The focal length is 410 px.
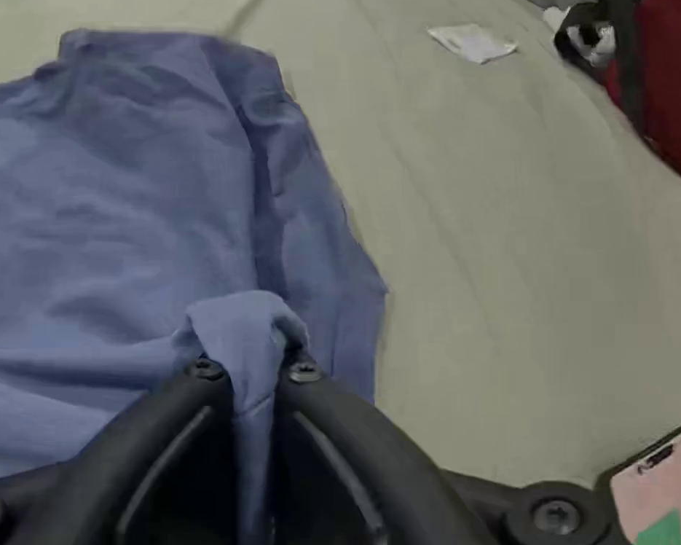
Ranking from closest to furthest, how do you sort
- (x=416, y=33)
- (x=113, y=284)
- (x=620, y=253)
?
(x=113, y=284) → (x=620, y=253) → (x=416, y=33)

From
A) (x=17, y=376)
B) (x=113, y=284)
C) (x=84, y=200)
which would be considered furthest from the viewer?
(x=84, y=200)

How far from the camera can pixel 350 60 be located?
35.0 centimetres

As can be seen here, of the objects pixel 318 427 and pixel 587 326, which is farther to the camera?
pixel 587 326

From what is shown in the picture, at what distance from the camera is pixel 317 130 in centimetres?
27.7

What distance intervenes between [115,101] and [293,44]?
0.687 feet

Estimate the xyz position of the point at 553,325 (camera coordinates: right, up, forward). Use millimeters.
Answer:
(115, -34, 211)

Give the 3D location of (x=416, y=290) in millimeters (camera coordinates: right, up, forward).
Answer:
(38, -10, 211)

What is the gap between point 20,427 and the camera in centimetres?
11.7

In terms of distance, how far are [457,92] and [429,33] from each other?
0.14 metres

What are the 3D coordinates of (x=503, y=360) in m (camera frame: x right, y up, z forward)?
(0.079, -0.045, 0.194)

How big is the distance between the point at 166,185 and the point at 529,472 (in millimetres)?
226

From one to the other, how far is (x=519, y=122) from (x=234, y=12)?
0.34 m

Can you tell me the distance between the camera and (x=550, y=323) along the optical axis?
0.21 m

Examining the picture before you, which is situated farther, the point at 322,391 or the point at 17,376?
the point at 17,376

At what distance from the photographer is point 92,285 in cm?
17.0

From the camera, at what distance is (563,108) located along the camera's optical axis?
1.173 feet

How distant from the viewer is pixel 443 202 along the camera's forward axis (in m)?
0.25

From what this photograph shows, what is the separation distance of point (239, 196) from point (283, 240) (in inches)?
1.27

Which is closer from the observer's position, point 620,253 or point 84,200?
point 84,200

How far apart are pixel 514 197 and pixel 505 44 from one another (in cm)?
29.7

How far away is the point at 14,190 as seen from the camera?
19.0 cm

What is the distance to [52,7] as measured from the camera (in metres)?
0.37
